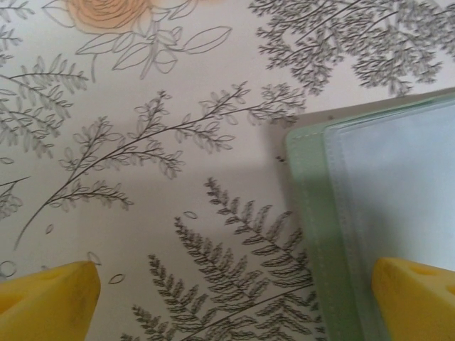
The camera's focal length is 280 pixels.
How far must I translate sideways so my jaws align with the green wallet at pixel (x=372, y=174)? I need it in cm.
right 5.0 centimeters
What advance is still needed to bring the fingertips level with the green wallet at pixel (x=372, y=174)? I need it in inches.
0.8 inches
